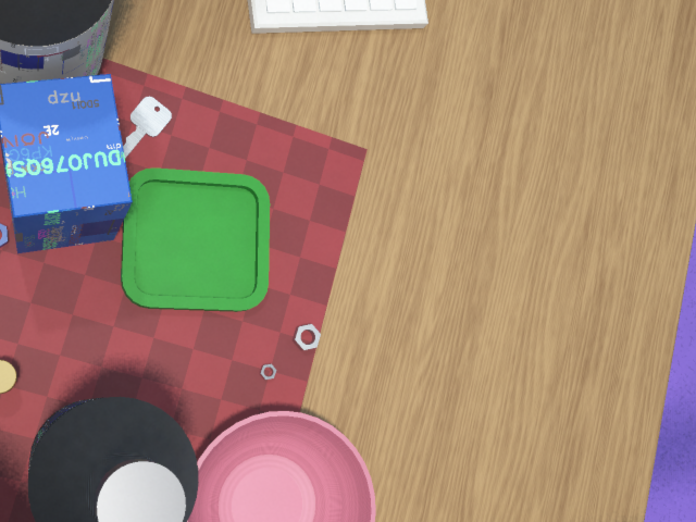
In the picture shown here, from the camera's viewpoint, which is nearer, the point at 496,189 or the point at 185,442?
the point at 185,442

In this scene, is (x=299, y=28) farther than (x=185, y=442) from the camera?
Yes

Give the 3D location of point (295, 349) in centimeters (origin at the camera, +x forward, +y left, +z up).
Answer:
(66.9, 3.6, -6.0)

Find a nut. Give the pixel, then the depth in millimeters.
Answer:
[313,334], 668 millimeters

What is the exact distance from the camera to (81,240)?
61.8cm

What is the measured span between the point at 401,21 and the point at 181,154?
18.9 cm

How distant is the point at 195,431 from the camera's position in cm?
64.1

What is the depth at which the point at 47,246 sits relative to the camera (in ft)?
2.014

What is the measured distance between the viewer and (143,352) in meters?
0.637

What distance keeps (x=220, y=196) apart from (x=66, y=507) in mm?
300

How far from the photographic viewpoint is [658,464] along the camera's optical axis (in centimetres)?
160.8

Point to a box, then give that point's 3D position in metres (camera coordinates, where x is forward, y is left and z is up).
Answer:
[62,161], at (0.512, 0.149, 0.052)

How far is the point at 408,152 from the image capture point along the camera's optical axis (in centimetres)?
71.6

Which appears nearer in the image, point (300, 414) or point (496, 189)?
point (300, 414)

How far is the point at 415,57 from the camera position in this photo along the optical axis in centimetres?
72.8

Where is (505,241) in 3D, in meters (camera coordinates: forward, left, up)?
(0.729, -0.115, 0.014)

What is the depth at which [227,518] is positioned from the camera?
25.00 inches

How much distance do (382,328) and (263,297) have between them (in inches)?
3.55

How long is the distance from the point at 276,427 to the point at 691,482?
3.881 ft
